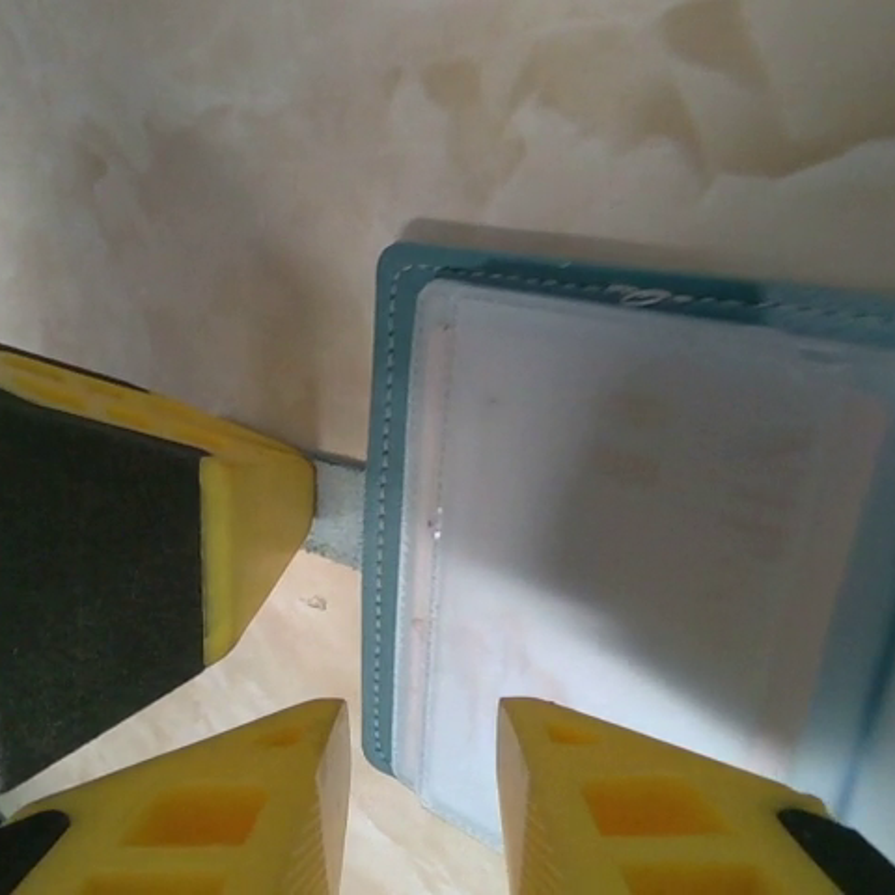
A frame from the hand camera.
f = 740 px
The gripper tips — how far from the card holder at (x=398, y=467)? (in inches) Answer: Roughly 1.8 inches.
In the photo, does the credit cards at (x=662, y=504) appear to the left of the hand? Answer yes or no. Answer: No.
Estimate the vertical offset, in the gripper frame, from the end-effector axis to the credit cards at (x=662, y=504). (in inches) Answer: Up by 0.9 inches.
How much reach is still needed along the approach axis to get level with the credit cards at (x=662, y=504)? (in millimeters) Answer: About 17 millimeters.
